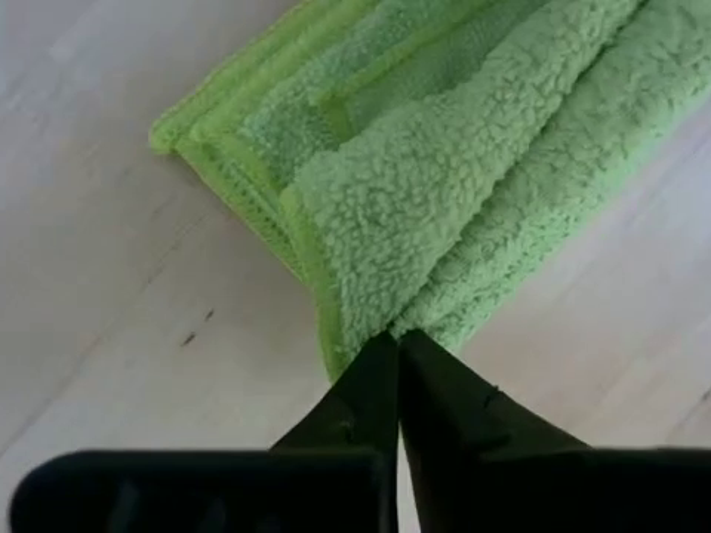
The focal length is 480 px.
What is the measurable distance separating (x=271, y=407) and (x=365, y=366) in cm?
4.4

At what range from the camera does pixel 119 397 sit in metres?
0.102

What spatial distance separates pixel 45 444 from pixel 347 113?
97mm

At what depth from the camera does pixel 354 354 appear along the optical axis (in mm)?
99

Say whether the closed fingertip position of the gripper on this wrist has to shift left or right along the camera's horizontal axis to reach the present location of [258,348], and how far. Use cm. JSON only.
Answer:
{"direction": "left", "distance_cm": 3.0}

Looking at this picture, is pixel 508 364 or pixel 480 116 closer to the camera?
pixel 480 116

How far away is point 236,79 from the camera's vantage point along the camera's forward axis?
9.8cm

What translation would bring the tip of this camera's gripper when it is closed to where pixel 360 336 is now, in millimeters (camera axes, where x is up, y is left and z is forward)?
(6, 6, -11)

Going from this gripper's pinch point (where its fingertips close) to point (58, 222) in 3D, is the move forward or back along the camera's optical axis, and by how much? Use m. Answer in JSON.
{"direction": "back", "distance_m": 0.020}

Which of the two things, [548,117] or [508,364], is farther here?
[508,364]

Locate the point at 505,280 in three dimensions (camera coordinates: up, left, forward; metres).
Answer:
(-0.003, -0.035, 0.112)

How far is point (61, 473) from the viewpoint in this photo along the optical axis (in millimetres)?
34

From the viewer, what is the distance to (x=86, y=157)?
0.290ft

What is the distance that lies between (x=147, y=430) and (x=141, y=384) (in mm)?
12

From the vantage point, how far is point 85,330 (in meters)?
0.096

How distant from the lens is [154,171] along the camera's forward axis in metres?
0.094

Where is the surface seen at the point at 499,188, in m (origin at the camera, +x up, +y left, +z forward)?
(0.017, -0.032, 0.108)

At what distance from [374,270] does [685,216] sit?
0.408ft

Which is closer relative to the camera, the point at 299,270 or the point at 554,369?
the point at 299,270

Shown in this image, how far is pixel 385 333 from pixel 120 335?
5.6 cm

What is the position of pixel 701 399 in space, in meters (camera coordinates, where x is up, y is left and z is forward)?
(-0.053, -0.139, 0.194)

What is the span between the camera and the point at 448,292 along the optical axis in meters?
0.104

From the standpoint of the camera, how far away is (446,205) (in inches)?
3.96

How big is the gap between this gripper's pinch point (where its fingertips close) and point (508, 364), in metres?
0.056
